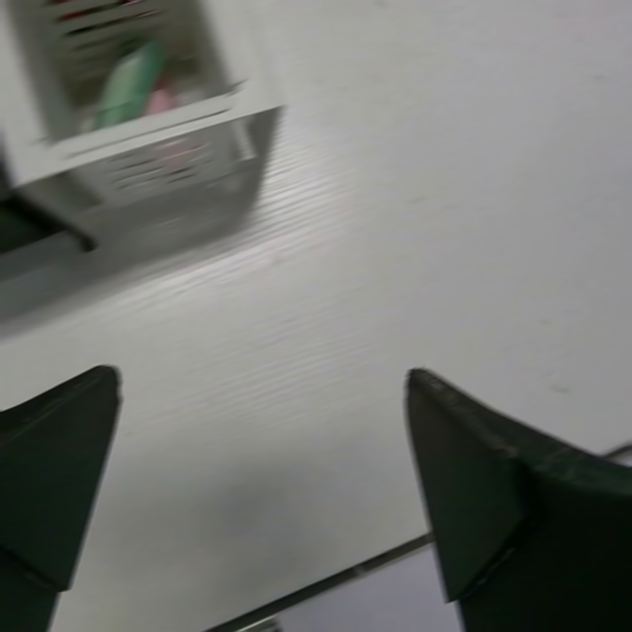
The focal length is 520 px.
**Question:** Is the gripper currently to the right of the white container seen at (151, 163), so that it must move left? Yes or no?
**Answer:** Yes.

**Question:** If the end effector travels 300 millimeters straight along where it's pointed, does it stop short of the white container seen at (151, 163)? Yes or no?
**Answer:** No.

